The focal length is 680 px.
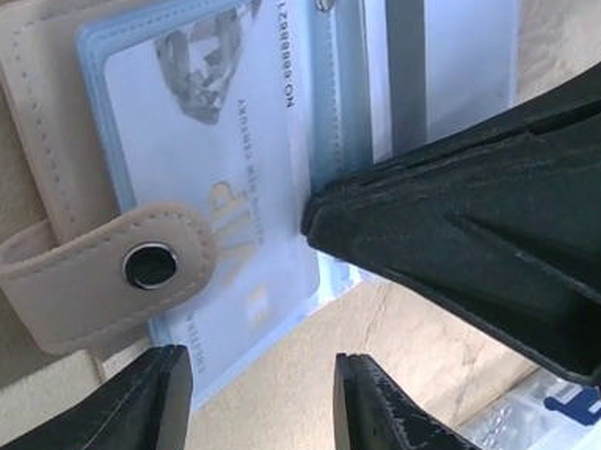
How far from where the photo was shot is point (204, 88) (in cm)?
14.2

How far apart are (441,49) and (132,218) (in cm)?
9.9

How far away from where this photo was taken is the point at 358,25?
16.2cm

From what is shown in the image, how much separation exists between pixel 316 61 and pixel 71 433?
0.103 m

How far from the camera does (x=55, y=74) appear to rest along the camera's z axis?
12.4 centimetres

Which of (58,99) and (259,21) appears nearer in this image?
(58,99)

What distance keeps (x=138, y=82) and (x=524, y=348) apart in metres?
0.111

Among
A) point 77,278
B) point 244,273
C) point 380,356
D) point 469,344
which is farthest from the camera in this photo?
point 469,344

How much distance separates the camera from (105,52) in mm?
123

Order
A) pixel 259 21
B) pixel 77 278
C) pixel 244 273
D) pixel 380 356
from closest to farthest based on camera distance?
pixel 77 278, pixel 259 21, pixel 244 273, pixel 380 356

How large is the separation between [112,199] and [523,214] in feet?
0.303

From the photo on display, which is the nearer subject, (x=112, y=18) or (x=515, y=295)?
(x=112, y=18)

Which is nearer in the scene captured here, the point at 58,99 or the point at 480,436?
the point at 58,99

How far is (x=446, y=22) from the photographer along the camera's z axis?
17.7 centimetres

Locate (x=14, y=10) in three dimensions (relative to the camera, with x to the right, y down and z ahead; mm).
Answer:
(-49, -37, 117)

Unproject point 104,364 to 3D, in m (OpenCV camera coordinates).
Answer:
(-0.046, 0.032, 0.155)

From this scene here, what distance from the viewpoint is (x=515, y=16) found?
19.7 cm

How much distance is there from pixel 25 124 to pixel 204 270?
42 millimetres

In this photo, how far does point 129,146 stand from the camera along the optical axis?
5.19 inches

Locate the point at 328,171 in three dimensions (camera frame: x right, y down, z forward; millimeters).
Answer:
(7, -14, 179)

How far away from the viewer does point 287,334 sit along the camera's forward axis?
0.661ft

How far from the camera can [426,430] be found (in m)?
0.095
